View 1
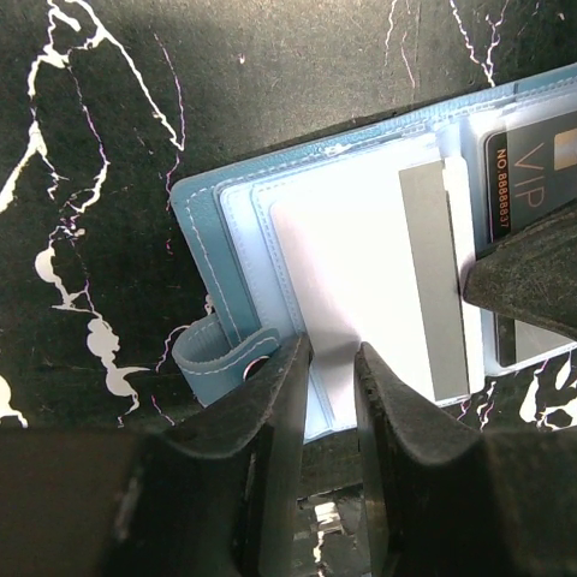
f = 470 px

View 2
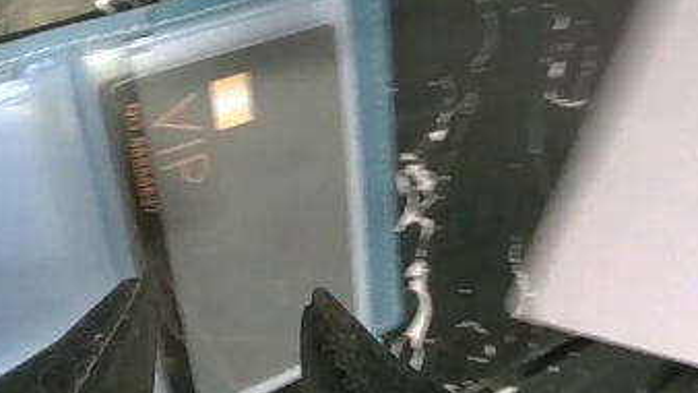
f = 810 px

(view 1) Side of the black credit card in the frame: right.
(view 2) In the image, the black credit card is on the left.
